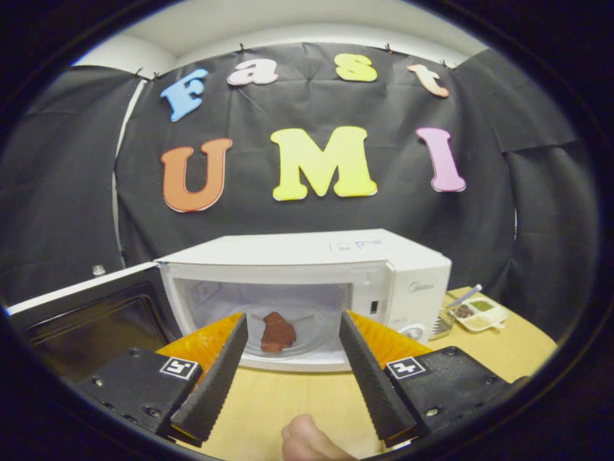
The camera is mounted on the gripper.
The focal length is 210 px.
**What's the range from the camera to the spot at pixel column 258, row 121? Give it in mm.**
670 mm.

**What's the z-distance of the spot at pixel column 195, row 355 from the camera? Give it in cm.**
7.5 cm.

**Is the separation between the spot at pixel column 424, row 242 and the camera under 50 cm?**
No.

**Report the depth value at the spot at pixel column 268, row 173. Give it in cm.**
67.6 cm.

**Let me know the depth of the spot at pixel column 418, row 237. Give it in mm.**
657 mm.

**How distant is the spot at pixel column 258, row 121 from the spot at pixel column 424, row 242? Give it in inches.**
31.6 in.

